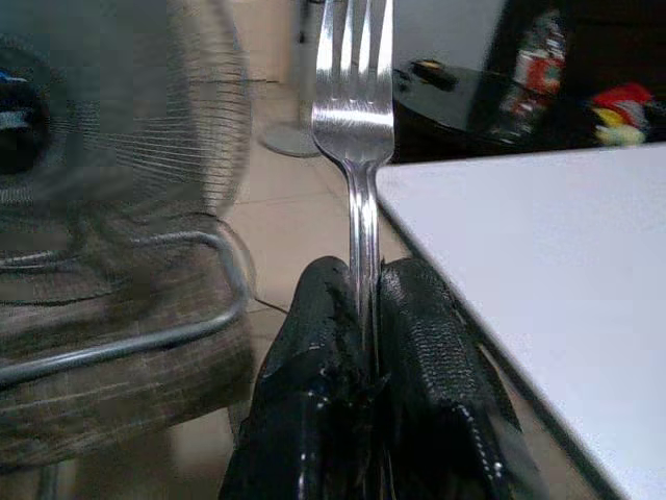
From the camera's viewpoint, is the spot at 312,346 closer in than the spot at 26,334?
Answer:
yep
From the camera's viewpoint, is the spot at 430,346 closer in than the spot at 380,150?
Answer:
yep
From the camera's viewpoint, is the spot at 441,343 closer in than the spot at 402,246?
Answer:
yep
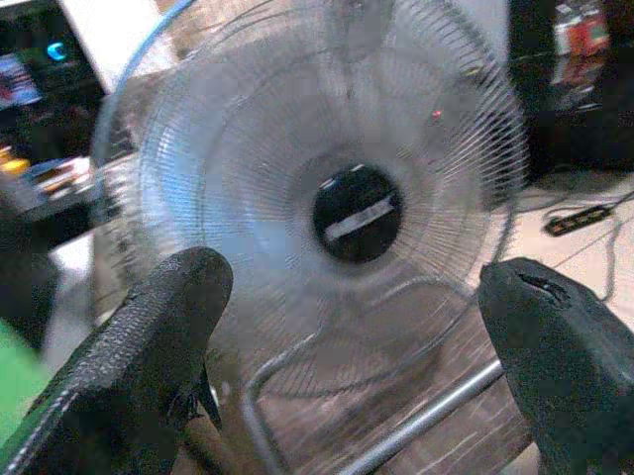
From the camera's viewpoint, is the spot at 591,420 closer in than the spot at 217,296?
Answer:
yep
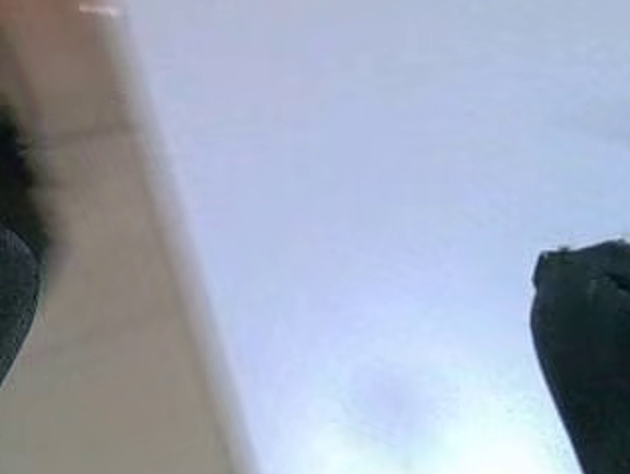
From the camera's viewpoint, is the spot at 563,344 closer in than the spot at 216,361?
Answer:
yep
